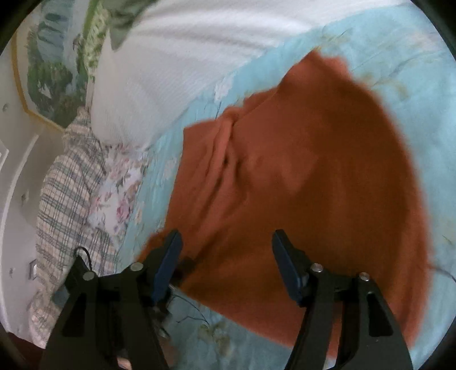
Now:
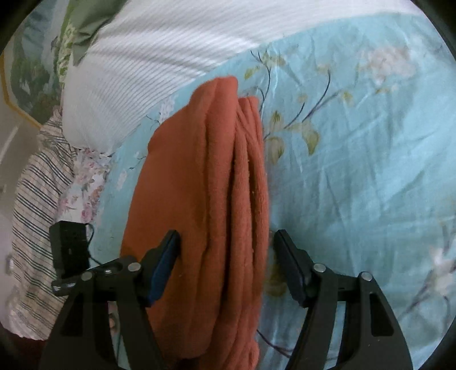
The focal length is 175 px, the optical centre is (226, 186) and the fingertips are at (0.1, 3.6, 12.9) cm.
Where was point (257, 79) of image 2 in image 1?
[330, 53]
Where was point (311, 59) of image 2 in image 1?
[371, 38]
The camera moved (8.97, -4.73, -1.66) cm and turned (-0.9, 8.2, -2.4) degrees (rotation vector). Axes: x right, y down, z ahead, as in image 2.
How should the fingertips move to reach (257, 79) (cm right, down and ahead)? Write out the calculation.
In image 1: (330, 53)
Lens distortion: too large to triangulate
Estimated depth ≈ 19.3 cm
Right of the camera ≈ 4.1 cm
Down from the camera ≈ -13.8 cm
From the fingertips = (right, down, depth) − fingertips = (4.1, -13.8, 19.3) − (0.1, 3.6, 12.9) = (4.0, -17.4, 6.4) cm
Between the fingers? no
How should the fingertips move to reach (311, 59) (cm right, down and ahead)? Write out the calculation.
In image 1: (371, 38)
Lens distortion: too large to triangulate
Estimated depth ≈ 14.1 cm
Right of the camera ≈ 9.6 cm
Down from the camera ≈ -14.4 cm
From the fingertips = (right, down, depth) − fingertips = (9.6, -14.4, 14.1) − (0.1, 3.6, 12.9) = (9.5, -18.0, 1.2) cm
Between the fingers? no
